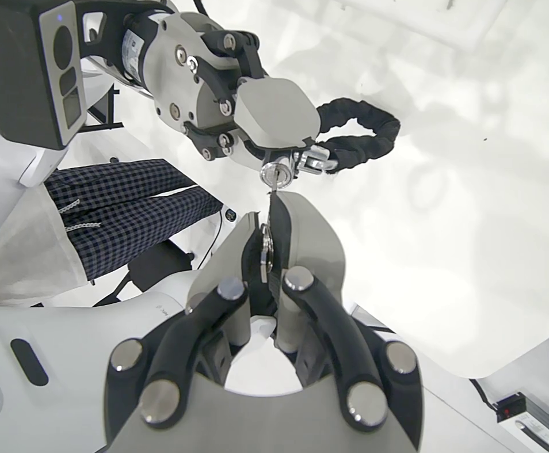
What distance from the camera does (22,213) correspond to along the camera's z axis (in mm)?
672

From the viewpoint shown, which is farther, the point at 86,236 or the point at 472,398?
the point at 472,398

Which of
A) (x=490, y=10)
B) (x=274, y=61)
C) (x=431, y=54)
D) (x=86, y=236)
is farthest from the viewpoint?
(x=86, y=236)

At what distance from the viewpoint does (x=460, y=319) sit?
1.416 feet

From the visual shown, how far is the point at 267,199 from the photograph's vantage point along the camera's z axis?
0.560 m

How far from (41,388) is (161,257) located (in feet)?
3.001

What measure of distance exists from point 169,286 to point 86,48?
0.494 m

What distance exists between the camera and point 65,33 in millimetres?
110

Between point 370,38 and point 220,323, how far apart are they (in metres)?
0.416

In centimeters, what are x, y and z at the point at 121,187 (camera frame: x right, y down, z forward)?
(-50.3, -12.8, 89.5)

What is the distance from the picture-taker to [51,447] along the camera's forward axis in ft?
0.847

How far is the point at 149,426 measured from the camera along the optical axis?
56 mm

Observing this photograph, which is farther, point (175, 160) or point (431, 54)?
point (175, 160)

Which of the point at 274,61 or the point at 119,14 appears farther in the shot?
the point at 274,61

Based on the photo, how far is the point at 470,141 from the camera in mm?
334

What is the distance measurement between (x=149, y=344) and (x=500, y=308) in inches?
19.24

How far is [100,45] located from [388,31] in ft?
1.108

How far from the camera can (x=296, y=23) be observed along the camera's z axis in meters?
0.393

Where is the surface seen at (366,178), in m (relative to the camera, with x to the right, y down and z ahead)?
(0.144, -0.078, 0.430)

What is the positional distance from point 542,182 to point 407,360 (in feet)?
1.263

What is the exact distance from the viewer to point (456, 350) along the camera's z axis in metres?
0.456

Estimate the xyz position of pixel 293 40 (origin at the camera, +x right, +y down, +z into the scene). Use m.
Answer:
(0.029, -0.289, 0.406)

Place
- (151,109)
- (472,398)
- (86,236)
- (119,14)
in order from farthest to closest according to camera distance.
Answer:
(472,398) → (86,236) → (151,109) → (119,14)
